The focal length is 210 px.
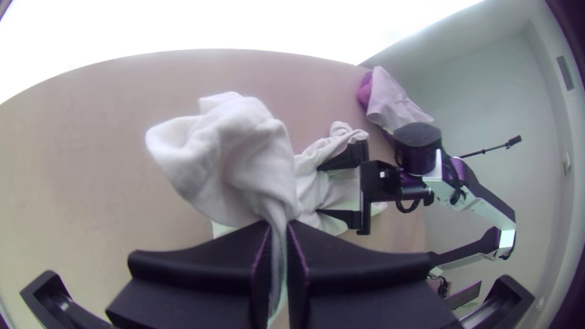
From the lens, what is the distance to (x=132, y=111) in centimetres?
23.9

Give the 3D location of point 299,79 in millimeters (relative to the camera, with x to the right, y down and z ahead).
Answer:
(48, -196, 433)

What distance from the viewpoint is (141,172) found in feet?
0.773

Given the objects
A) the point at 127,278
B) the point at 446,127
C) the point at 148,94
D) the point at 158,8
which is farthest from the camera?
the point at 446,127

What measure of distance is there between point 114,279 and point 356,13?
3.119 feet

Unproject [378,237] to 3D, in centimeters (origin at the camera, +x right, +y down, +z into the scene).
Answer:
(26.1, 18.1, 48.3)

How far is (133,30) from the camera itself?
1.224 feet

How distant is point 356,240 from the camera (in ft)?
1.417

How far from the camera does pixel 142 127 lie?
0.803 ft

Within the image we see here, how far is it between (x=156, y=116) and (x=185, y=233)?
0.169 meters

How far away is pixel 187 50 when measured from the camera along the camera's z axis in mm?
302

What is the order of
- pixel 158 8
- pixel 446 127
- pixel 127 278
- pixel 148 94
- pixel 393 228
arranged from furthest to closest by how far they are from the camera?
pixel 446 127 > pixel 393 228 > pixel 158 8 > pixel 148 94 > pixel 127 278

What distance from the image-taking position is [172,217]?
9.74 inches

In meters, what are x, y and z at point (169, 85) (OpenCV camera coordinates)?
(-0.167, -0.128, 0.276)

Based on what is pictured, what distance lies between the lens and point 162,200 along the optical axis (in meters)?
0.245

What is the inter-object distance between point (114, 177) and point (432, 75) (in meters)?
2.066

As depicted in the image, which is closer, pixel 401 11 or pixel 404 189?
pixel 404 189

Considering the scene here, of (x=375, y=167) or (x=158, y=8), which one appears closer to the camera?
(x=375, y=167)

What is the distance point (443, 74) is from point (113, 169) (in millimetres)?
2063

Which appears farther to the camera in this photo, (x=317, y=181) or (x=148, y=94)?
(x=317, y=181)

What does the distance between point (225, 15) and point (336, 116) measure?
0.424m

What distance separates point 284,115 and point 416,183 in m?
0.262

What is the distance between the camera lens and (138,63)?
0.819 feet
